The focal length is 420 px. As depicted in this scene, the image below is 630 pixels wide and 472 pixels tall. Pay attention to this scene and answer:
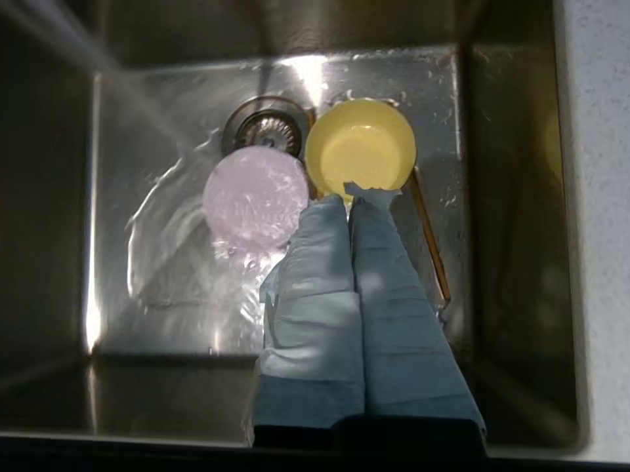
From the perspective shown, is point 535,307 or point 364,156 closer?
point 535,307

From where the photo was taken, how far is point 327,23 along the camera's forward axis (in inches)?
18.60

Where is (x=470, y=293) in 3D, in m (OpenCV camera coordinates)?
(0.174, 0.064, 0.478)

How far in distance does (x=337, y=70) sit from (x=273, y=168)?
0.153 meters

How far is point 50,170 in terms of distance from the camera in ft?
1.606

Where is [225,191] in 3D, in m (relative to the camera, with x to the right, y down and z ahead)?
(-0.104, -0.051, 0.485)

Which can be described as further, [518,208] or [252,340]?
[252,340]

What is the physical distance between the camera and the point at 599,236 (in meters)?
0.275

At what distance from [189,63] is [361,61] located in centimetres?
22.1

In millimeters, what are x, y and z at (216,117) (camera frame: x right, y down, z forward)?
(-127, -152, 537)

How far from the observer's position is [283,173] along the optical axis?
0.479m

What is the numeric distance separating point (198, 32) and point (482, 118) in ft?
1.094

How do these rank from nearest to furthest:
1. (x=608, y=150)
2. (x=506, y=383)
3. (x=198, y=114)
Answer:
(x=608, y=150) → (x=506, y=383) → (x=198, y=114)

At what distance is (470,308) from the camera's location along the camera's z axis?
476 millimetres

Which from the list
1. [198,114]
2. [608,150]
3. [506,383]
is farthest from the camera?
[198,114]

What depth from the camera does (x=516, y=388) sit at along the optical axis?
372 millimetres

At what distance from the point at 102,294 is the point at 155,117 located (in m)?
0.241

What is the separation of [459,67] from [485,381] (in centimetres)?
35.3

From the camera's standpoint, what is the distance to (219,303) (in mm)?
520

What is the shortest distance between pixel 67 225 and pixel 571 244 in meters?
0.530

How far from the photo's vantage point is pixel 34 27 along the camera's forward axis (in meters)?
0.455

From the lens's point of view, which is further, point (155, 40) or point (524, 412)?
point (155, 40)

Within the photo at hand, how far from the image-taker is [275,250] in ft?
1.631
